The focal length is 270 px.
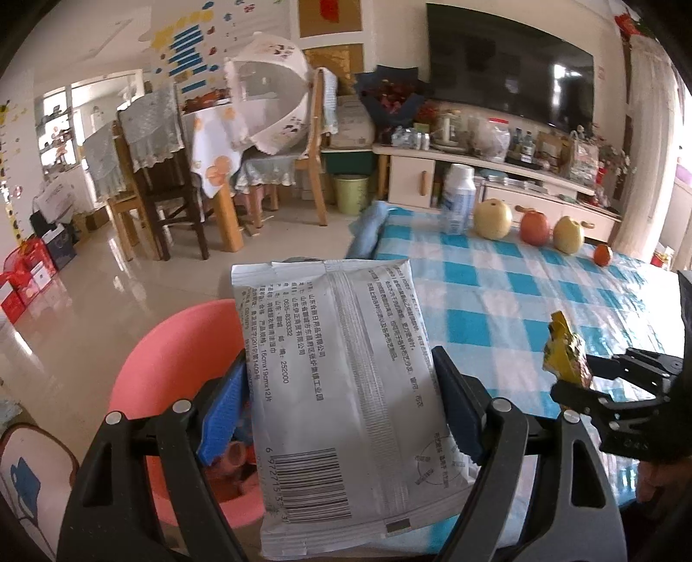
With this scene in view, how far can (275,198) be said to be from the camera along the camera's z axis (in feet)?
5.680

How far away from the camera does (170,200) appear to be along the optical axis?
1155 mm

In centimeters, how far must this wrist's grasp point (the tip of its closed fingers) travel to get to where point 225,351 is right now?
20.7

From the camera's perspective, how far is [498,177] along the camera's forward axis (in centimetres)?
123.8

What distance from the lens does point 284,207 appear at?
178.2 cm

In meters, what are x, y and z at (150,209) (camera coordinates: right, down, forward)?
(-1.056, -0.406, 1.146)

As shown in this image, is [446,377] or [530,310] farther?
[530,310]

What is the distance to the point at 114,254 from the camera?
153.6 centimetres

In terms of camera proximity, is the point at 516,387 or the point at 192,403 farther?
the point at 516,387

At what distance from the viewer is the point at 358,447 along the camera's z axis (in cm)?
8.1

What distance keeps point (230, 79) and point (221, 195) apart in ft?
1.868

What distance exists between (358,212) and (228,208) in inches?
30.66

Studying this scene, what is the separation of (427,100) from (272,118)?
2.941 feet

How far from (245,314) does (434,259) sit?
0.355 meters

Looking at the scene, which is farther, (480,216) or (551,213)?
(551,213)

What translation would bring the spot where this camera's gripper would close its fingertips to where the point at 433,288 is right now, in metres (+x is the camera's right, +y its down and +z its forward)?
(0.126, -0.027, 0.220)

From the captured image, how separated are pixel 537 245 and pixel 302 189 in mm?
1687

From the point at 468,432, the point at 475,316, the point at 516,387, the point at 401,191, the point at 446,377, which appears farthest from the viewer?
the point at 401,191

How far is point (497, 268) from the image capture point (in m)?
0.383

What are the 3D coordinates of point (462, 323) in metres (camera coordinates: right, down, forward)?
(0.146, 0.049, 0.295)

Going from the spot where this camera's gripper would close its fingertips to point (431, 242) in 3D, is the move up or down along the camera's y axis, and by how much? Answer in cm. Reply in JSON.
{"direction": "up", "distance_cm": 10.7}

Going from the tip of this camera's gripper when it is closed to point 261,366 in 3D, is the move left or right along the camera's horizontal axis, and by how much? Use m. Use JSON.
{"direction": "left", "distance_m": 0.032}

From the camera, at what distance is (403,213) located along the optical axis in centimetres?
55.5

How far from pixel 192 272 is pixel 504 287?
1.353 metres

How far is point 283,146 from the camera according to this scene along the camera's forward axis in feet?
4.012

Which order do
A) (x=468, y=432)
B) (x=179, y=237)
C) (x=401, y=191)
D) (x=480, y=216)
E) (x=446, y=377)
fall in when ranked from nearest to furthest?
1. (x=468, y=432)
2. (x=446, y=377)
3. (x=480, y=216)
4. (x=401, y=191)
5. (x=179, y=237)

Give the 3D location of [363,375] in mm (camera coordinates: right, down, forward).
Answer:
(8, 35, 97)
